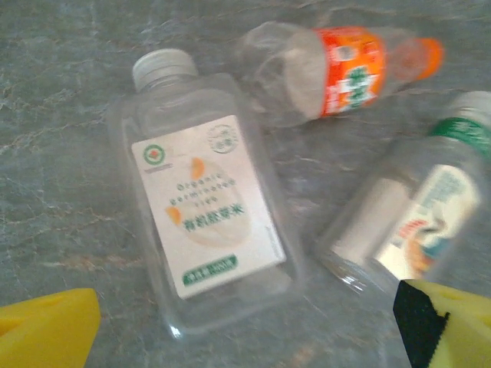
Need to know: does aligning with the white label at 204,204 require a leftward move of the jaws? (Y/N) Answer: Y
How far in front of the end effector tip, along its axis, is the white label at 204,204, in inches? No need to be exact. Write numbers in words. Answer: three inches
